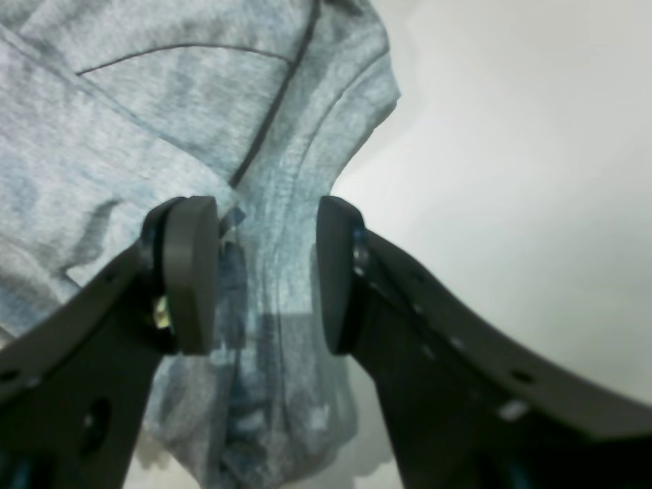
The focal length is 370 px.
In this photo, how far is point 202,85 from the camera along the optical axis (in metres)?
0.15

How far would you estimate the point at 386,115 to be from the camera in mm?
176

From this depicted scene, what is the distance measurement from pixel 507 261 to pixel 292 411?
121 mm

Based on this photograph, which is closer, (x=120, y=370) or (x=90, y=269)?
(x=120, y=370)

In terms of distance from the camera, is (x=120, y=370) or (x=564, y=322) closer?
(x=120, y=370)

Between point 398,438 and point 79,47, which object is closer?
point 398,438

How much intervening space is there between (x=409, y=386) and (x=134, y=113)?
149 mm

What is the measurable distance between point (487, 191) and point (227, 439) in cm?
16.7

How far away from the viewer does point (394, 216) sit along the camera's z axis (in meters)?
0.18

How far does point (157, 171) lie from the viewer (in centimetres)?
14.7

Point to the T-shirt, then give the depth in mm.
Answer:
(21, 136), 144 mm

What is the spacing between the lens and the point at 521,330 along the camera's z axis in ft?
0.60

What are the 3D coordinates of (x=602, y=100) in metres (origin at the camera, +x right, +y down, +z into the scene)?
(0.126, -0.066, 0.184)

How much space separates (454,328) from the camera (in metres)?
0.07

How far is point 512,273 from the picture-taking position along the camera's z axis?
0.18 m

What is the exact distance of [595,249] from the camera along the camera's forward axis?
0.18m

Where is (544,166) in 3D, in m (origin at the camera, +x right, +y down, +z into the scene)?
(0.100, -0.036, 0.183)

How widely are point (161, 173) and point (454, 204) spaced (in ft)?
0.43
